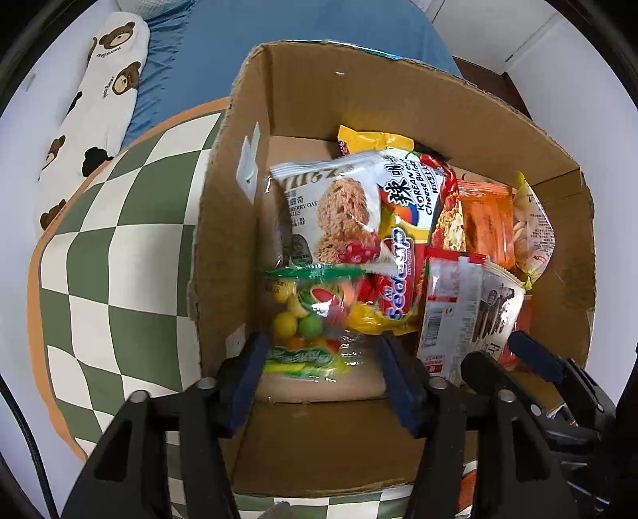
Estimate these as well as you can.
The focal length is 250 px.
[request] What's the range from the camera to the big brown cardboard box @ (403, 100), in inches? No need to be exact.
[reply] 6 in
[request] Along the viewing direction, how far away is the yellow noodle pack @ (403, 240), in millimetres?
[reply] 169 mm
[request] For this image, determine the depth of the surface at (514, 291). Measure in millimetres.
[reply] 182 mm
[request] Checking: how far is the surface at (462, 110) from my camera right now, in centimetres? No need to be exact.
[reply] 14 cm
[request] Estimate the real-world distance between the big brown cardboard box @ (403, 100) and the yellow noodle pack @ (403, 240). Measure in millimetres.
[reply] 106 mm
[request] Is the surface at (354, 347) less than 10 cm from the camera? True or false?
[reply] false
